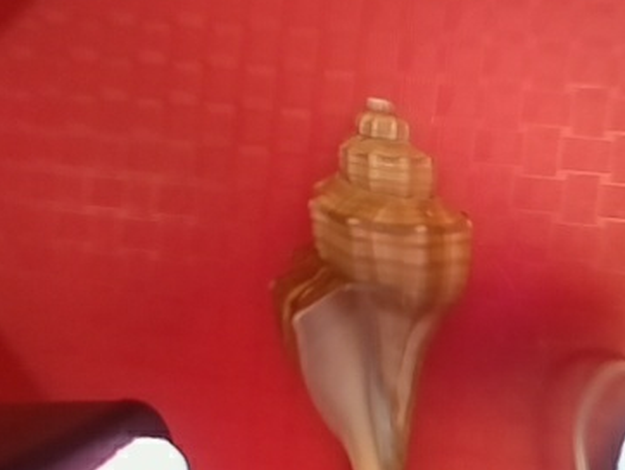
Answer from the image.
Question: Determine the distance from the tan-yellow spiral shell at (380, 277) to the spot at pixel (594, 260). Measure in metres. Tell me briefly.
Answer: About 0.050 m, straight-line.

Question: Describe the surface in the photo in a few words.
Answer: Red surface with a woven-look pattern

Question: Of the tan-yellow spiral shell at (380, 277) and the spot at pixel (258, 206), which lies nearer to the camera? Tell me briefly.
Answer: Pretty sure it's the tan-yellow spiral shell at (380, 277).

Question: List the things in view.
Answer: Spiral shell, red surface, gripper parts

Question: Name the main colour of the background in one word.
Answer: Red

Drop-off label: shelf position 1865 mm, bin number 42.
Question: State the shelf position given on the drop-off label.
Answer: The shelf position is 1865 mm.

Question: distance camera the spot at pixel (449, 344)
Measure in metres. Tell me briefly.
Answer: It's roughly 0.117 m from the lens.

